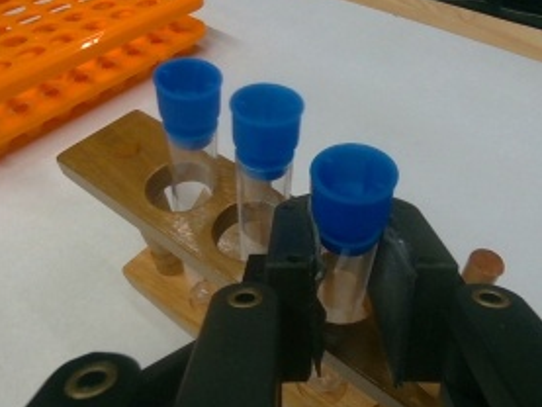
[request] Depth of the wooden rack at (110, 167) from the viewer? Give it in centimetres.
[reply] 14.5 centimetres
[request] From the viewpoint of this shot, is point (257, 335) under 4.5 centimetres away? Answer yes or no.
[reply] no
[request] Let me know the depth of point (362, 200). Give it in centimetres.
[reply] 7.3 centimetres
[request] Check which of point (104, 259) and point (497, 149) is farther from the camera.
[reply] point (497, 149)
